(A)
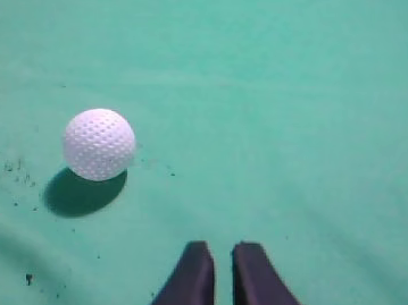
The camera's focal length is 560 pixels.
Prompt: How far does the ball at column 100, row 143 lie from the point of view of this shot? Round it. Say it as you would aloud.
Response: thirty centimetres

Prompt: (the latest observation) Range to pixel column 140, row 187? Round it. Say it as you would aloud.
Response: thirty-two centimetres

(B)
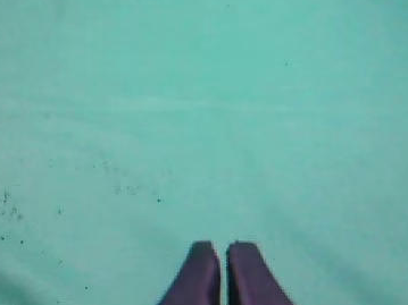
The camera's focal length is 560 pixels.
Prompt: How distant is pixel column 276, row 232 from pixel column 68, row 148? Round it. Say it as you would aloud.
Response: fifteen centimetres

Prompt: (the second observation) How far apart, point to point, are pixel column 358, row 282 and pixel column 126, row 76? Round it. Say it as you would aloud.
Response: twenty-four centimetres

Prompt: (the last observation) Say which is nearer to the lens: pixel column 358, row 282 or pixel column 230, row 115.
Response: pixel column 358, row 282

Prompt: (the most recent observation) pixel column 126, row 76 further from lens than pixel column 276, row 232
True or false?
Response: true

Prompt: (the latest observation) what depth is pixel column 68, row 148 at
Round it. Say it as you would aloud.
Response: thirty-seven centimetres

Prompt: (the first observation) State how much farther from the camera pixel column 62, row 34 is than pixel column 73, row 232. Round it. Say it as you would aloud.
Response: fifteen centimetres

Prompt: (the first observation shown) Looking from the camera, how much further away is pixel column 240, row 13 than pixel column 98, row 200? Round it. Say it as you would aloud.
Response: fifteen centimetres

